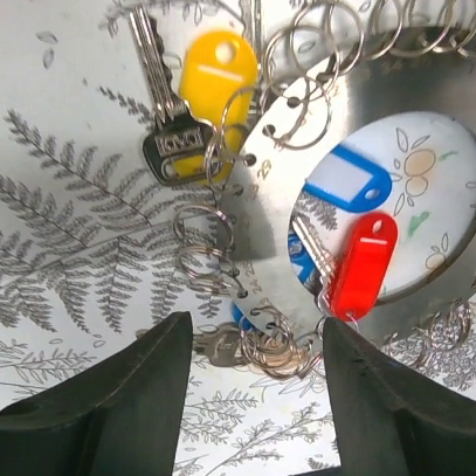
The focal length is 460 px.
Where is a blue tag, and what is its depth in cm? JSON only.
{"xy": [347, 180], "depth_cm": 17.2}
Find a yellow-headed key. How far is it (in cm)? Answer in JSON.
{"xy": [220, 66], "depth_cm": 14.1}
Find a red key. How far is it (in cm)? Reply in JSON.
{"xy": [358, 280], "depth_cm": 19.1}
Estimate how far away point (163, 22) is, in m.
0.133
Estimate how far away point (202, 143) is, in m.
0.151
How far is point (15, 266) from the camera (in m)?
0.166
